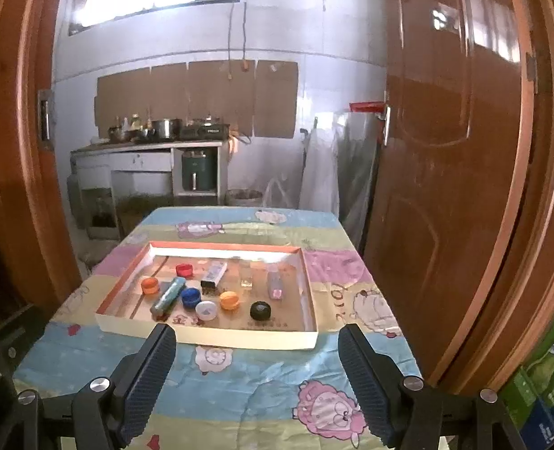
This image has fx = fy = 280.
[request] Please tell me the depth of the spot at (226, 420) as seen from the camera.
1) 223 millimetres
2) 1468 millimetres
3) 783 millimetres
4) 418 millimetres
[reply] 1)
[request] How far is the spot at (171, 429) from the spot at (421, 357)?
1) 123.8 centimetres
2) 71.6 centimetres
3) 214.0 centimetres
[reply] 2)
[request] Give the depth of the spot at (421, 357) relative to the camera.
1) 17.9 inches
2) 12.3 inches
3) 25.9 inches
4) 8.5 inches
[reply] 3)
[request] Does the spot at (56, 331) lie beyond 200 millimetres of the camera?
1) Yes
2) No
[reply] 1)
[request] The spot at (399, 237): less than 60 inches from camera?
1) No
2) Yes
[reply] 2)
